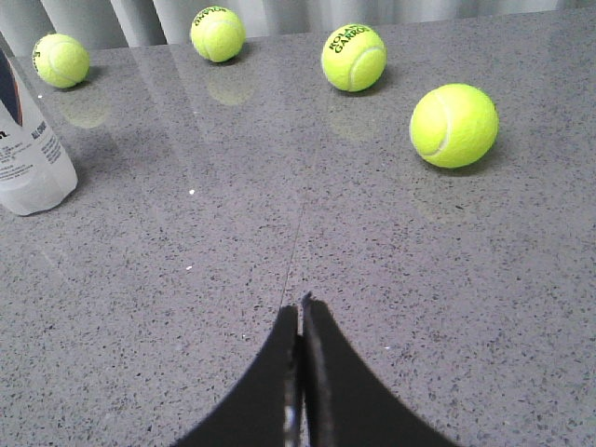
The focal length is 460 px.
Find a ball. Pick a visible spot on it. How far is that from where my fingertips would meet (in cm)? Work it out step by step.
Where the fingertips would meet: pixel (306, 338), depth ≈ 11.7 cm
Ball: pixel (453, 123), depth ≈ 34.9 cm
Forward = object depth - fingertip depth = 34.9 - 11.7 = 23.2 cm
Right of the fingertips ≈ 11.7 cm
Down from the fingertips ≈ -10.0 cm
Total distance = √(forward² + right² + down²) = √(23.2² + 11.7² + (-10.0)²) = 27.8 cm
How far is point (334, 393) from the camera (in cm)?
7.5
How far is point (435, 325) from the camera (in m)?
0.286
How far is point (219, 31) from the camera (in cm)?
56.9
